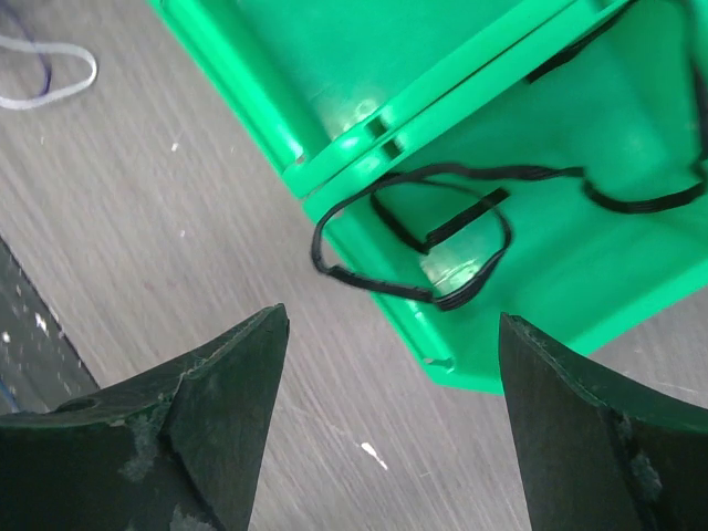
Input: how far away is the green tray seen at (614, 288) from the camera in this shot
1: 10 centimetres
2: 20 centimetres
3: 5 centimetres
4: 40 centimetres
Output: 2
Input: please estimate depth for the point at (410, 31)
1: 24 centimetres
2: 44 centimetres
Output: 1
Input: Determine whether the point at (707, 233) is positioned at a distance of less than 50 centimetres from the camera.
1: Yes
2: No
Output: 1
Input: Which is more close to camera, the point at (95, 159) or the point at (419, 115)?
1: the point at (419, 115)
2: the point at (95, 159)
Output: 1
Input: The point at (176, 138): more than 60 centimetres from the lens or not?
1: No
2: Yes
Output: 1
Input: Depth to the point at (537, 444), please.
1: 18 centimetres
2: 10 centimetres
3: 32 centimetres
Output: 2
Input: Distance of the point at (632, 353) from the lens?
1: 157 centimetres
2: 87 centimetres
3: 27 centimetres
4: 49 centimetres
Output: 3
